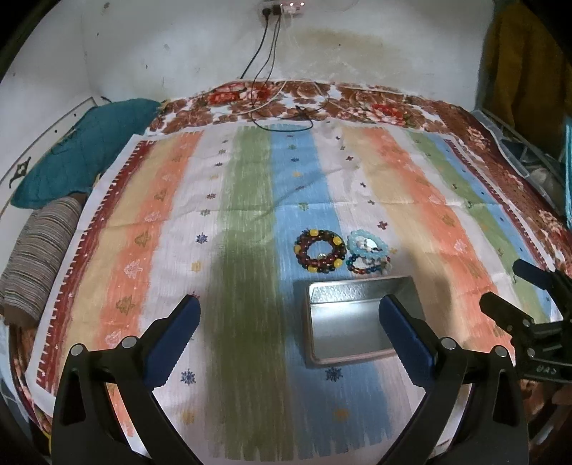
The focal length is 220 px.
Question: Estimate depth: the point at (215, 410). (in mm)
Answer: ~191 millimeters.

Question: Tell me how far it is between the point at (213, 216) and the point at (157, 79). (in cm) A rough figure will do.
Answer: ~86 centimeters.

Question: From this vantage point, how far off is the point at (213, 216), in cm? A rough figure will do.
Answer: ~39 centimeters.

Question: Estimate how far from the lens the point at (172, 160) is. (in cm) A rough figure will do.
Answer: ~52 centimeters.

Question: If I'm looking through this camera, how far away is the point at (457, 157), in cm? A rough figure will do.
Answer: ~62 centimeters.

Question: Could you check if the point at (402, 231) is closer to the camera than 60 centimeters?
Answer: Yes.

